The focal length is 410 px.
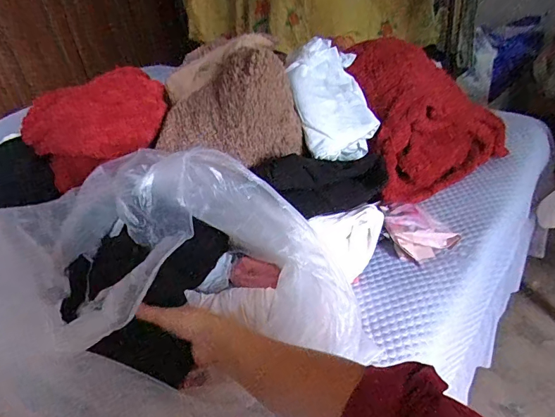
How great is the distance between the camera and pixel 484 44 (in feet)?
4.67

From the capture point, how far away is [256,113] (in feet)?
2.14

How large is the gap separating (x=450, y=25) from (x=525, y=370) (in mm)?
1111

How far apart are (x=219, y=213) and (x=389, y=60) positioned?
0.46 m

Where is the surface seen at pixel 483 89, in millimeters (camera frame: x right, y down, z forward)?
(747, -433, 1496)

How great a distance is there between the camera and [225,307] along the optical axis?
0.64 m

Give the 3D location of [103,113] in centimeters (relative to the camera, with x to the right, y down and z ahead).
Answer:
(-30.8, -16.8, 72.8)

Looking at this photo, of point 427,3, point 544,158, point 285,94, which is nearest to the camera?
point 285,94

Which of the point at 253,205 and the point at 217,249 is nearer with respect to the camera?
the point at 253,205

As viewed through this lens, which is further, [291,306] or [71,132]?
[71,132]

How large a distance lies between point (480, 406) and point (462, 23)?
1.18 meters

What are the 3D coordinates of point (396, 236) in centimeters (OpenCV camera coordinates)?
(20.5, 4.8, 70.8)

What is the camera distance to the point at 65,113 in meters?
0.76

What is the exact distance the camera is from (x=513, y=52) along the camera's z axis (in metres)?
1.71

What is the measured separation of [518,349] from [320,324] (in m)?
0.84

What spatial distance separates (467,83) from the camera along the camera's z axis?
148.3 centimetres

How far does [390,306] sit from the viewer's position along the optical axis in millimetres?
668

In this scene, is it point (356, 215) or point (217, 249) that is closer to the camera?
point (356, 215)

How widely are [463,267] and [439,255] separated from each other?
0.05 meters

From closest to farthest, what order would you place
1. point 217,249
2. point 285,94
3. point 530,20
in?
point 285,94, point 217,249, point 530,20

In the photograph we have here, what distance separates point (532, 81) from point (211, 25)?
1.45 meters

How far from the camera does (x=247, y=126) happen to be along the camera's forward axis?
667 millimetres

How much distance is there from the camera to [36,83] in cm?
207.3
